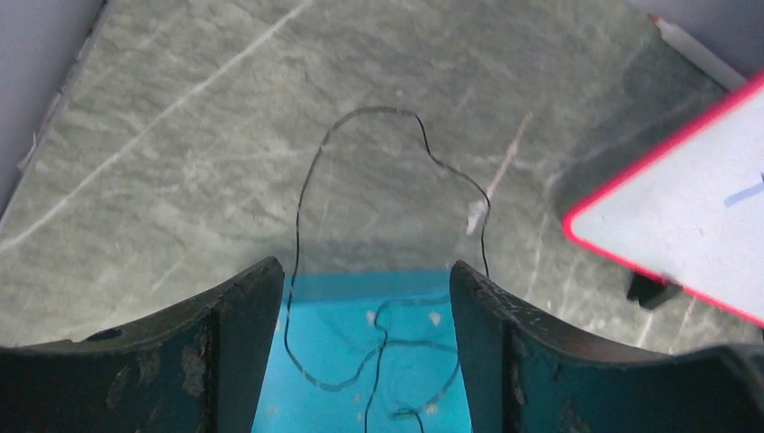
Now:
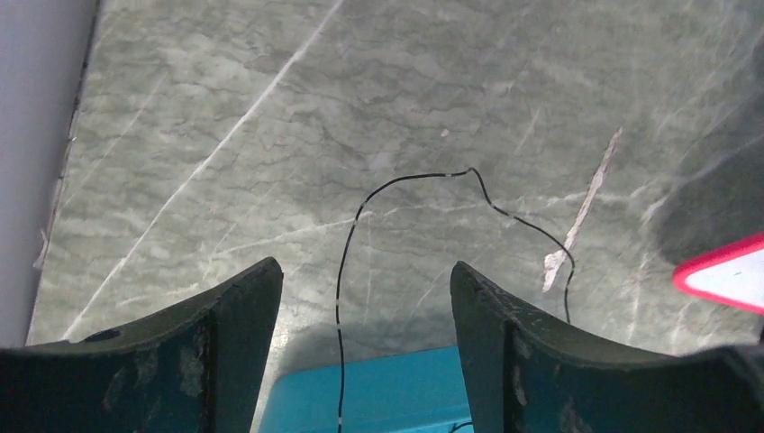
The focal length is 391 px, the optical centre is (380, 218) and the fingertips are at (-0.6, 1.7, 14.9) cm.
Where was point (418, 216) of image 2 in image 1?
[372, 156]
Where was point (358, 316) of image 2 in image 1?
[313, 233]
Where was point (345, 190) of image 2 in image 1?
[316, 125]
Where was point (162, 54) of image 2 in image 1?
out of view
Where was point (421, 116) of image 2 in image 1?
[382, 76]
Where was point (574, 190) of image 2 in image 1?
[494, 154]
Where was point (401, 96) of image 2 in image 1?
[369, 58]
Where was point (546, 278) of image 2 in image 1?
[469, 222]
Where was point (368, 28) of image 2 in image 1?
[350, 4]
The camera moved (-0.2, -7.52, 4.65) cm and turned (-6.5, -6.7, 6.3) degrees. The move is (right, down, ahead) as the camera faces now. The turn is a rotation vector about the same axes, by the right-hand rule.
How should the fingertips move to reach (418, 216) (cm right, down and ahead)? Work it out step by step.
Match in image 1: (372, 156)
Lens distortion: small
Corrected for the turn = (372, 156) rotated by (6.5, 6.7, -6.3) degrees = (409, 108)
Parallax in y = 108 - 216 = -108 px
Pixels from centre = 108 - 218 = -110 px
Depth = (focal length · move down - pixels from centre · move ahead) / parallax = (391 · (-7.52) - (-110) · 4.65) / (-108) = (-2940.32 - (-511.5)) / (-108) = -2428.82 / (-108) = 22.5 cm
Right of the camera = (x - centre x) · depth / focal length = (418 - 380) · 22.5 / 391 = 2.2 cm
Down from the camera = (y - centre y) · depth / focal length = (216 - 218) · 22.5 / 391 = -0.1 cm
Offset = (right, down, depth) - fingertips = (2.2, -0.1, 22.5) - (-0.6, 1.7, 14.9) = (2.8, -1.8, 7.6) cm
Between the fingers? no
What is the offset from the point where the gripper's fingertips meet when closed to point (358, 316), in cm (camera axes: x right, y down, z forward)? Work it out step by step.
Match in image 1: (313, 233)
Lens distortion: small
Corrected for the turn = (313, 233) rotated by (6.5, 6.7, -6.3) degrees = (359, 193)
Parallax in y = 193 - 316 = -123 px
Pixels from centre = 193 - 218 = -25 px
Depth = (focal length · move down - pixels from centre · move ahead) / parallax = (391 · (-7.52) - (-25) · 4.65) / (-123) = (-2940.32 - (-116.25)) / (-123) = -2824.07 / (-123) = 23.0 cm
Right of the camera = (x - centre x) · depth / focal length = (358 - 380) · 23.0 / 391 = -1.3 cm
Down from the camera = (y - centre y) · depth / focal length = (316 - 218) · 23.0 / 391 = 5.8 cm
Offset = (right, down, depth) - fingertips = (-1.3, 5.8, 23.0) - (-0.6, 1.7, 14.9) = (-0.7, 4.1, 8.1) cm
Between the fingers? no
